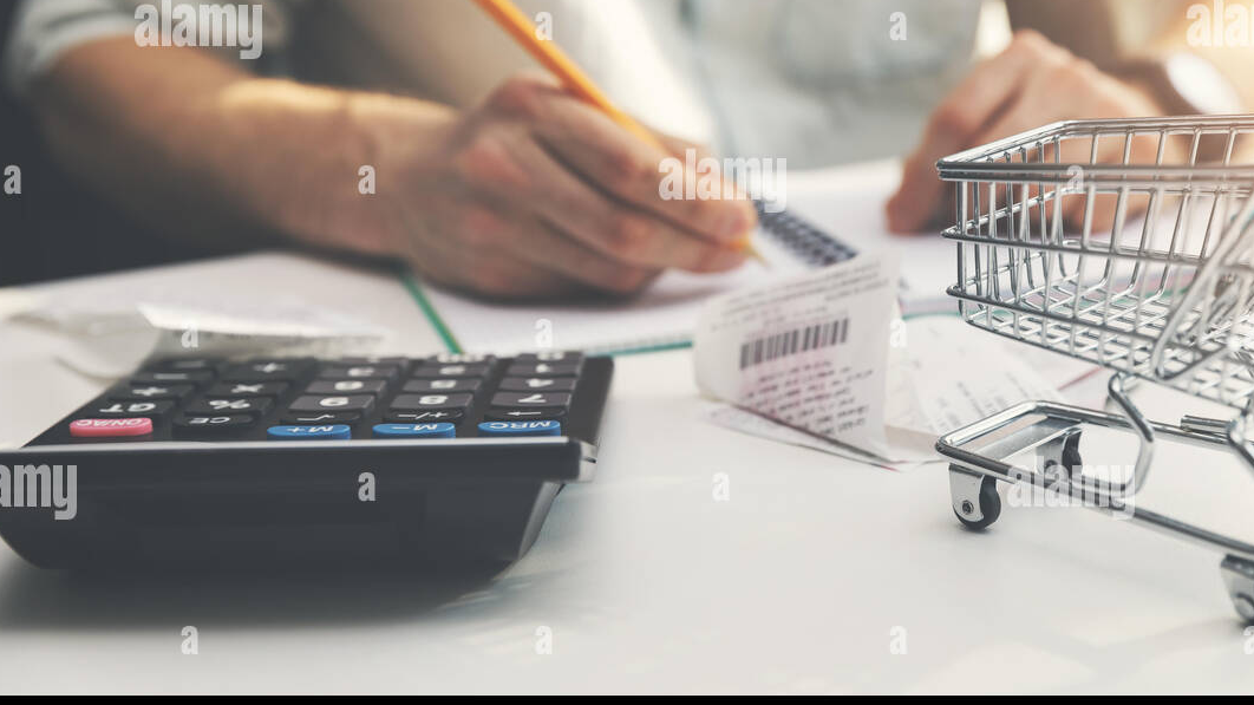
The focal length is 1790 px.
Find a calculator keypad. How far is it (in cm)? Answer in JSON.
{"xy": [333, 397], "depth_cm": 41.5}
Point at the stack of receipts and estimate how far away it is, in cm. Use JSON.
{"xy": [855, 366], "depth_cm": 44.6}
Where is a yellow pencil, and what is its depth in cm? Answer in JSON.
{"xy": [516, 24], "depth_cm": 54.5}
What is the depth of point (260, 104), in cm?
67.4
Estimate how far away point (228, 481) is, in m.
0.378
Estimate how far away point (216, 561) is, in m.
0.383
